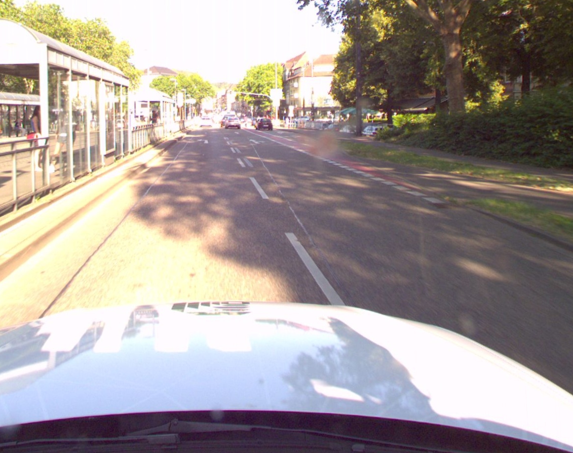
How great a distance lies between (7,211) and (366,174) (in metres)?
9.11

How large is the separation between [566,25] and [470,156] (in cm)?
1316

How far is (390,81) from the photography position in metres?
46.1

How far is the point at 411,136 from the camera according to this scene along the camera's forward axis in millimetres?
24899

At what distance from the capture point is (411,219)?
7702mm

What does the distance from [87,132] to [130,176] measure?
1.81 m

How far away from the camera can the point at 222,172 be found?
12964mm

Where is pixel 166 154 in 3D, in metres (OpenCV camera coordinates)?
(-4.86, -2.76, 18.69)

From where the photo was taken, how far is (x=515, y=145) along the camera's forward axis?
52.9ft

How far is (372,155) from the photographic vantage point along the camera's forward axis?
1830 centimetres

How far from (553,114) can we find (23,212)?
13.9 m

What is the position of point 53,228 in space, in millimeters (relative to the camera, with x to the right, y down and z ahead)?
(-3022, 65, 5922)

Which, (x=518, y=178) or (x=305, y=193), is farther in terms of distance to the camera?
(x=518, y=178)

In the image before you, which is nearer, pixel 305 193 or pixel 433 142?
pixel 305 193

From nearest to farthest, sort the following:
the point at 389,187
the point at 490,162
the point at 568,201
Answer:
the point at 568,201 → the point at 389,187 → the point at 490,162

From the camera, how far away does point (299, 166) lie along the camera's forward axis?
15.1 m

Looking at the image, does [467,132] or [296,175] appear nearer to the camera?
[296,175]

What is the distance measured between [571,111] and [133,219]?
461 inches

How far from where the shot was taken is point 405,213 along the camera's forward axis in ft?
26.3

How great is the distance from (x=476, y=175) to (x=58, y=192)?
9608 mm

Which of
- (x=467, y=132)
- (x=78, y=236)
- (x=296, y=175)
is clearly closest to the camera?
(x=78, y=236)

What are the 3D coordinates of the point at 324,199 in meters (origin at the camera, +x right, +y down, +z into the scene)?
(0.64, -0.51, 9.14)

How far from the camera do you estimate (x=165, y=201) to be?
8620mm
